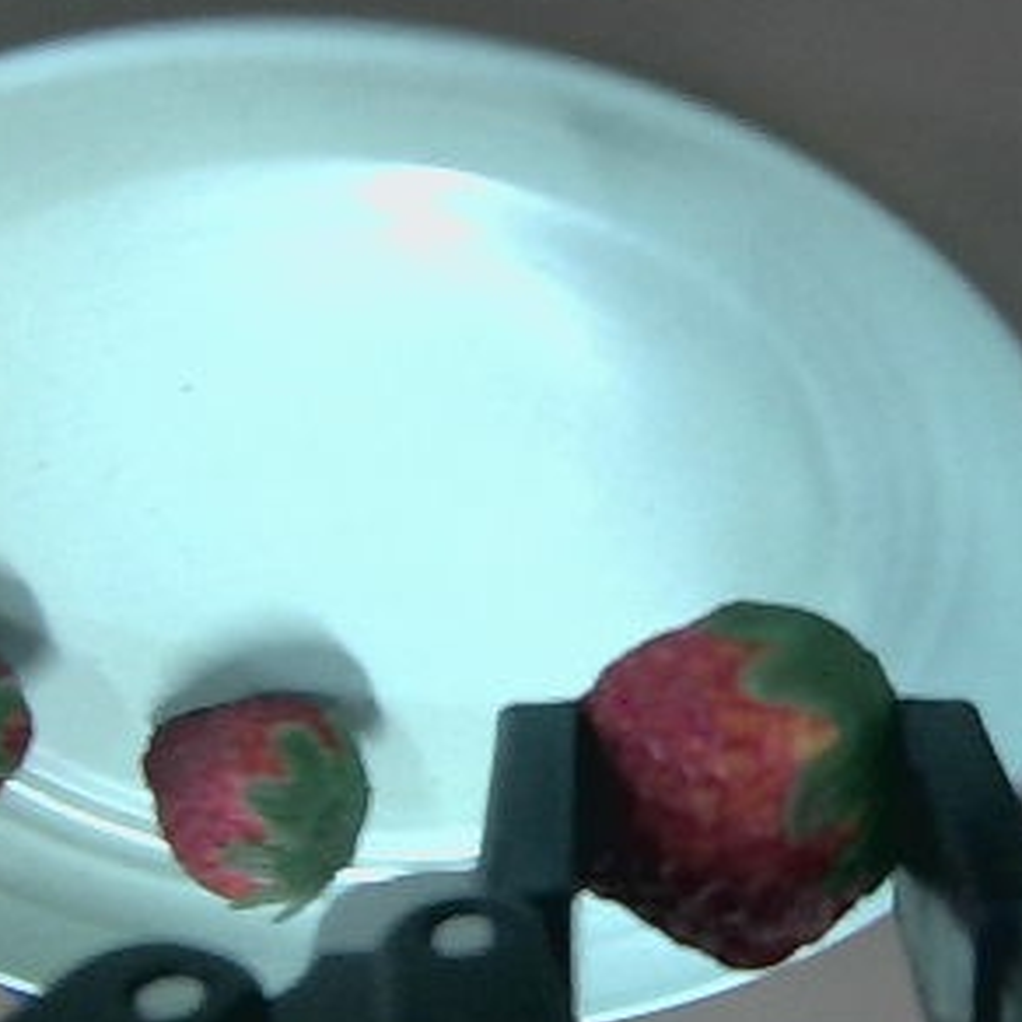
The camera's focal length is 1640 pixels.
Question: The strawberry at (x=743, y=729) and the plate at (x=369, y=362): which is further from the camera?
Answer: The plate

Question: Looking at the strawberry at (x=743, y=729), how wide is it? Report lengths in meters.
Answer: Roughly 0.025 meters

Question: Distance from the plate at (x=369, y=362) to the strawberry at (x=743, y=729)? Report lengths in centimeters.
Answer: Roughly 8.9 centimeters

